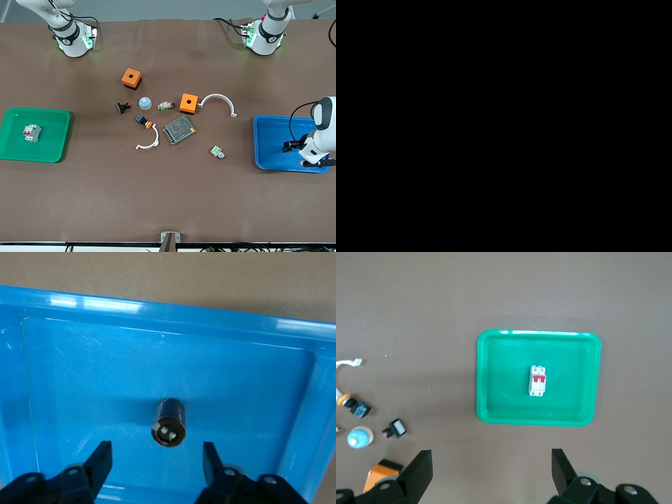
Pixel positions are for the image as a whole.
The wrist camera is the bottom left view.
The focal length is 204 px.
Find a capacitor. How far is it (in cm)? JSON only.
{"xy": [169, 422], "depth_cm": 17.1}
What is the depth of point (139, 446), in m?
0.230
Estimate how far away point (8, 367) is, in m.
0.195
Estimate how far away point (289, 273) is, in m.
0.168
